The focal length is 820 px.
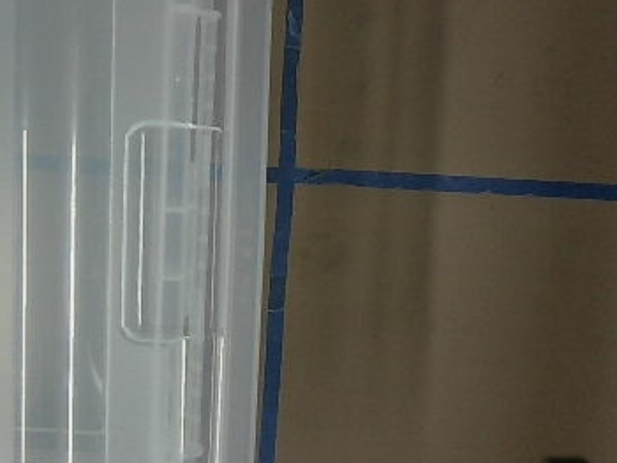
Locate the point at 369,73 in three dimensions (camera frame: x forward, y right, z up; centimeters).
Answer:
(48.6, 3.6, 9.4)

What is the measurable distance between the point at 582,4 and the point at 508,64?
5.4cm

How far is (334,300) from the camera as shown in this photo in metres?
0.508

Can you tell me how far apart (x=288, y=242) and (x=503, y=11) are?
185 millimetres

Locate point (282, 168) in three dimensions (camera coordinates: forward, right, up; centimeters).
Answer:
(49.1, -1.5, 3.8)

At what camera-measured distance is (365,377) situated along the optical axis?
0.518 metres

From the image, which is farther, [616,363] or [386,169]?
[616,363]

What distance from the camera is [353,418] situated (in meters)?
0.522

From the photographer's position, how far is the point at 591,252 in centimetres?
51.8

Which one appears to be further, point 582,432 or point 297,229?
point 582,432

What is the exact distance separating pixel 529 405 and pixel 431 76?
0.701 feet

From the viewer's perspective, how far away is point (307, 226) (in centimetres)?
49.8

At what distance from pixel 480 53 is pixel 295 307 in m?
0.187

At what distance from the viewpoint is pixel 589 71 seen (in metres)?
0.499

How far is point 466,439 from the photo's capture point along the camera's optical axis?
53.2 centimetres

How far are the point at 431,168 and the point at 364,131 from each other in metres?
0.046

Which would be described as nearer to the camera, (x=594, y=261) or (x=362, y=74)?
(x=362, y=74)

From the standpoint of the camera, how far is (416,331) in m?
0.517

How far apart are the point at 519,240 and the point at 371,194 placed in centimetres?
9.4

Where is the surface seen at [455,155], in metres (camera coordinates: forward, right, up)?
(0.500, 0.087, 0.046)

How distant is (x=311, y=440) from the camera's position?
0.522 m
